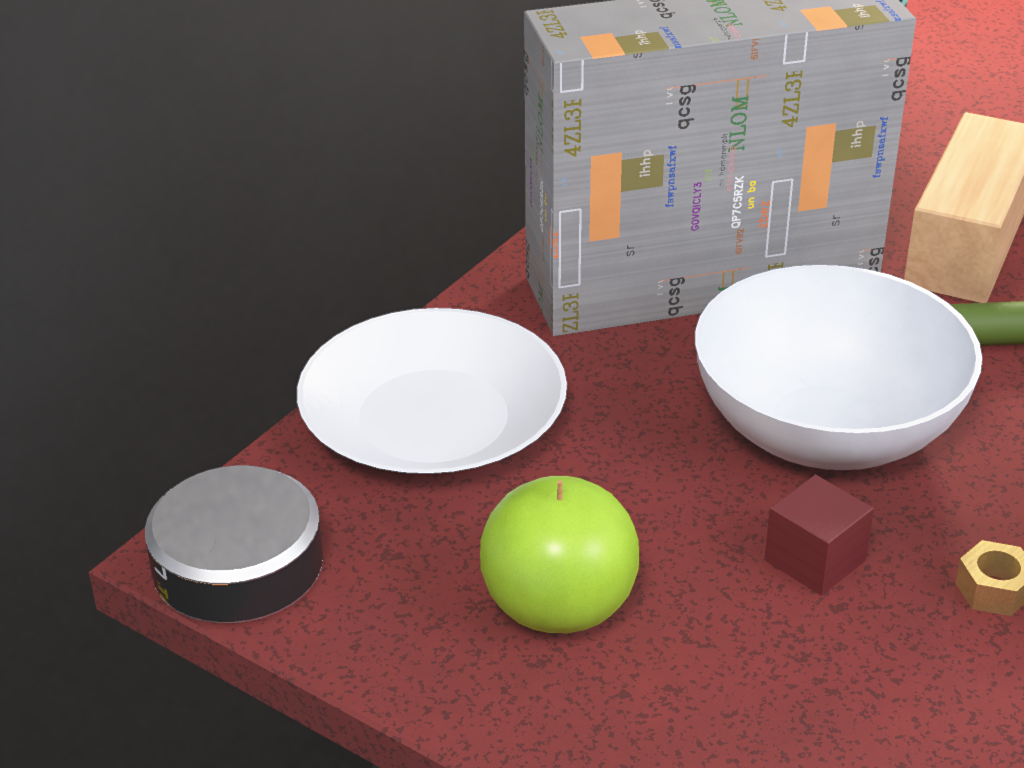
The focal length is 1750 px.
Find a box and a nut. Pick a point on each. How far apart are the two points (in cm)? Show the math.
Box: pixel (704, 148), depth ≈ 98.0 cm
Nut: pixel (987, 587), depth ≈ 84.1 cm
Difference across the image ≈ 25.9 cm
Depth difference = 98.0 − 84.1 = 13.9 cm
Distance = √(difference across the image² + depth difference²) = √(25.9² + 13.9²) = 29.4 cm
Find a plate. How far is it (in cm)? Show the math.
Location: (431, 390)
Edges: (297, 390), (565, 390)
Size in the image = 565 − 297 = 268 px
Physical size ≈ 14.6 cm
Depth = focal length × physical size ÷ size in the image = 1750 × 14.6 ÷ 268 = 95.3 cm
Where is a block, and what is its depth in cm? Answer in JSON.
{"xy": [969, 210], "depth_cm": 103.4}
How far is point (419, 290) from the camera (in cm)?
160.4
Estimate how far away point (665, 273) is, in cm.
102.6
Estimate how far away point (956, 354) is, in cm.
95.0
